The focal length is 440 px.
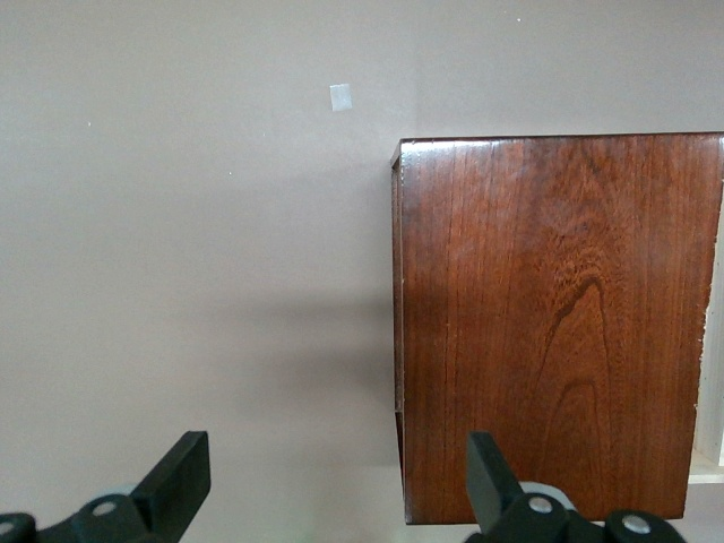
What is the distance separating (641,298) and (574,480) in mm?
173

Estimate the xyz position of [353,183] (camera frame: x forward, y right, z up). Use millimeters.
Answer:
(551, -15, 116)

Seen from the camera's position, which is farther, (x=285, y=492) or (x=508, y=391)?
(x=285, y=492)

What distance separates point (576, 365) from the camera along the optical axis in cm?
37.1

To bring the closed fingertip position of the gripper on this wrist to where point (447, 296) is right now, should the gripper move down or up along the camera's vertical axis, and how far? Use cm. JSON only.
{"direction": "up", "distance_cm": 4.5}

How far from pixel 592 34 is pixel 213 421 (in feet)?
2.282

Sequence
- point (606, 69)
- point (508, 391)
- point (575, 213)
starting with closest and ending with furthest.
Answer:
point (575, 213) < point (508, 391) < point (606, 69)

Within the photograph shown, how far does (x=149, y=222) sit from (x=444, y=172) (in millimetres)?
405

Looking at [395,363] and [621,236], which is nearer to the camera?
[621,236]

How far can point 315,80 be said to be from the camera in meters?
0.529

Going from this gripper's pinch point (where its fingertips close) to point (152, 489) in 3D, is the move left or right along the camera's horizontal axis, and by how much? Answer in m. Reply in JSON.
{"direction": "left", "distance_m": 0.047}

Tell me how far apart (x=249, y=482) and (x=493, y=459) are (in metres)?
0.595

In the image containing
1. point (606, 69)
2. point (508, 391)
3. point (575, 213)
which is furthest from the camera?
point (606, 69)

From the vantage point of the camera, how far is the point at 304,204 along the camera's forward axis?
0.557 meters

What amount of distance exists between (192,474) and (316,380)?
1.543 feet

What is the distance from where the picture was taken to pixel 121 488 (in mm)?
633

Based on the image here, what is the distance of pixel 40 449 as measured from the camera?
62.4 centimetres

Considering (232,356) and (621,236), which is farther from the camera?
(232,356)

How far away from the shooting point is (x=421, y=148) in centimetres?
34.0

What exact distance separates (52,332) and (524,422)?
1.985 feet

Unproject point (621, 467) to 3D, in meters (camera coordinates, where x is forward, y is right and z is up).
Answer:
(0.388, 0.229, -0.171)

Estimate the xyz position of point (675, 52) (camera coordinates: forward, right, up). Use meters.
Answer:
(0.519, 0.370, 0.267)

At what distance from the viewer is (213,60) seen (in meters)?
0.526

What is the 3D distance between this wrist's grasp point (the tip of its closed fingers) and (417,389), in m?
0.221

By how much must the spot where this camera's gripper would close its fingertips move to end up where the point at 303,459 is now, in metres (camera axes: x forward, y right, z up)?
(0.458, -0.078, -0.199)

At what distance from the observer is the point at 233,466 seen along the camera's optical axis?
625 millimetres

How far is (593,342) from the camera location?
368 millimetres
